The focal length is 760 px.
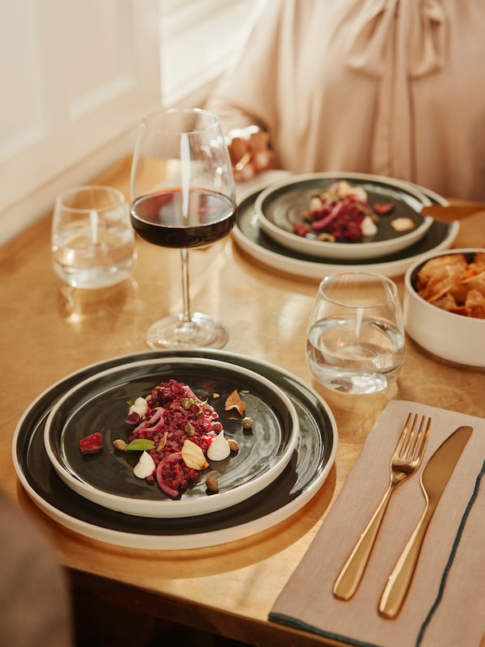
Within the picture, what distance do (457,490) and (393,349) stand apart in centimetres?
22

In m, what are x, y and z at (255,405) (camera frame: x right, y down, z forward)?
(0.01, 0.10, 0.88)

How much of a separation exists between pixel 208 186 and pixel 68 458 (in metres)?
0.42

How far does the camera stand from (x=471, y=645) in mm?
624

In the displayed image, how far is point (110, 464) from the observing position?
2.61ft

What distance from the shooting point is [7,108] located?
1.33m

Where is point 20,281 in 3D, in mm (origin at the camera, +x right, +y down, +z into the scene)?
(-363, -69, 1240)

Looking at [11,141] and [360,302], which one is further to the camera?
[11,141]

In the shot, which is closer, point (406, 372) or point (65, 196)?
point (406, 372)

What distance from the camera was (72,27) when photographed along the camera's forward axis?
149 cm

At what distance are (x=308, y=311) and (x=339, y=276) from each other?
146 mm

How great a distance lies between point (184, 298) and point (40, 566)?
72 cm

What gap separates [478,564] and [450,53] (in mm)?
1510

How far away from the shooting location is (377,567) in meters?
0.70

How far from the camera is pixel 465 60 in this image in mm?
1871

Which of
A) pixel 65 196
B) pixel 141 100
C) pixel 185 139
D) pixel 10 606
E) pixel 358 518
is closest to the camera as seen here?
pixel 10 606

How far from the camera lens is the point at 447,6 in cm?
193

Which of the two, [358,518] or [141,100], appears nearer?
[358,518]

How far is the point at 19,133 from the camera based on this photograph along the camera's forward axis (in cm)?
138

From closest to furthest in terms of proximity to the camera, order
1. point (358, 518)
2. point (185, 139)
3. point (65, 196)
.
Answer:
point (358, 518) < point (185, 139) < point (65, 196)

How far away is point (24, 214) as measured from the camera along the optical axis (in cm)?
143

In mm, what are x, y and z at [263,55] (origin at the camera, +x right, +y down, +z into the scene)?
(56, -727, 2059)

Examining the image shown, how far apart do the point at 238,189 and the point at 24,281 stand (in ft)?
1.89
